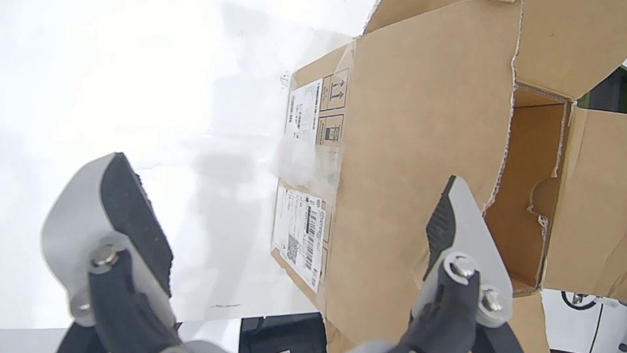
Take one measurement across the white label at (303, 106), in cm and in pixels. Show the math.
Real size ≈ 6.0 cm
Endpoints: (299, 138), (307, 84)
Apparent size = sqrt((307 - 299)^2 + (138 - 84)^2) = 55 px
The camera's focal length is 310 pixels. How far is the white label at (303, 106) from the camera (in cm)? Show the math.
Depth = focal length * real size / apparent size = 310 * 6.0 / 55 = 33.8 cm
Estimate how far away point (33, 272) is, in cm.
31.8
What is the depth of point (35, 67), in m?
0.302
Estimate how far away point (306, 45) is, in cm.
40.1
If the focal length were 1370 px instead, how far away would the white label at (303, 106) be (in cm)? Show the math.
Depth = focal length * real size / apparent size = 1370 * 6.0 / 55 = 149.5 cm
